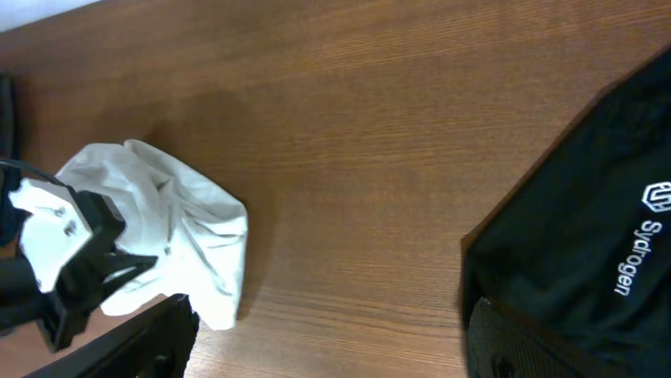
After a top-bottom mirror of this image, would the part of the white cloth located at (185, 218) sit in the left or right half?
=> left
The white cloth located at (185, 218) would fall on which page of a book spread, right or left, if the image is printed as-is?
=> left
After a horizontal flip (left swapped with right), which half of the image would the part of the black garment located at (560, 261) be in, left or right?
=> left
